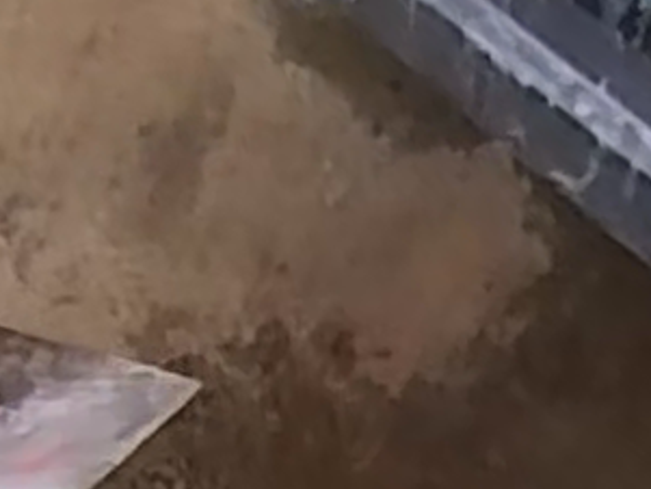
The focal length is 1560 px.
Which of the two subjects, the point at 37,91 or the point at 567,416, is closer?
the point at 567,416

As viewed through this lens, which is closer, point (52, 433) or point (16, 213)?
point (52, 433)

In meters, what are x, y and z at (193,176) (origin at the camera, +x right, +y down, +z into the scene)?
(-0.099, -0.051, 1.171)

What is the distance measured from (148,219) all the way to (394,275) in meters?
0.187

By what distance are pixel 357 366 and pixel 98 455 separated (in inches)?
20.41

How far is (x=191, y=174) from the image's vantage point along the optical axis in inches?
46.21

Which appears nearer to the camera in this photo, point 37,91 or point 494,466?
point 494,466

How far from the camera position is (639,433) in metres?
1.052

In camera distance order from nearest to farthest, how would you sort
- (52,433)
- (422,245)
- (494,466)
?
(52,433) < (494,466) < (422,245)

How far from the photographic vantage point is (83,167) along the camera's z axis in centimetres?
117.6

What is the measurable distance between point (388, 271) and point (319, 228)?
0.205 ft

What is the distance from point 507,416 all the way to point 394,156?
23.4cm

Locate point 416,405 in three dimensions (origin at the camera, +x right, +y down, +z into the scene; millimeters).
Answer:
(61, 109, 1059)

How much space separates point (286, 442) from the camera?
1040 millimetres

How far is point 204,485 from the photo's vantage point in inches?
39.87

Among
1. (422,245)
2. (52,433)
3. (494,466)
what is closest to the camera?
(52,433)

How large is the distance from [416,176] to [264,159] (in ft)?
0.376

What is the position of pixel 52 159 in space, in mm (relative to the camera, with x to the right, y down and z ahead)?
(-207, -65, 1177)

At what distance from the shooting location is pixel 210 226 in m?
1.144

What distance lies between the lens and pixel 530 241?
113.6cm

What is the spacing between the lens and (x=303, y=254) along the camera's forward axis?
1126 mm

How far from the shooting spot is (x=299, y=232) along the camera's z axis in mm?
1141

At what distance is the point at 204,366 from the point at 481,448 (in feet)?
0.640
